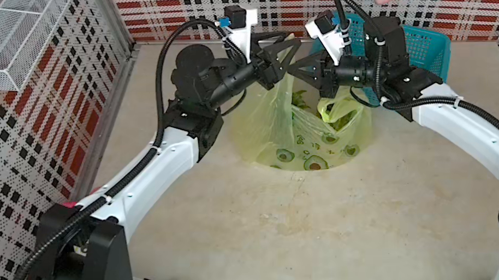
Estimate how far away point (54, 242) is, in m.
0.41
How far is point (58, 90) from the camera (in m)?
0.94
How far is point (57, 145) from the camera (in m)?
0.93
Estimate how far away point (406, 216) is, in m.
0.90
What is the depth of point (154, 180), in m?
0.51
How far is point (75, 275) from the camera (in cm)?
44.4
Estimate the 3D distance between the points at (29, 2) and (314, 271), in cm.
78.5
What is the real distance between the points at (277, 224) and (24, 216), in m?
0.52
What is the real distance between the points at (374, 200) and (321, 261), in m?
0.18
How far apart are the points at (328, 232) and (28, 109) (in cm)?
68.5
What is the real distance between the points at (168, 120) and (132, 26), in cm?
73.5
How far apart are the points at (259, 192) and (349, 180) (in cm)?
21.5
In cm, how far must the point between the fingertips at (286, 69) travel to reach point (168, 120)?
25.2
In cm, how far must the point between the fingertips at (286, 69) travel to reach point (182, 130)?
25.3
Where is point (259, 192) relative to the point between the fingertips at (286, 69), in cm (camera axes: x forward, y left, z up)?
15.2, 6.8, -28.1
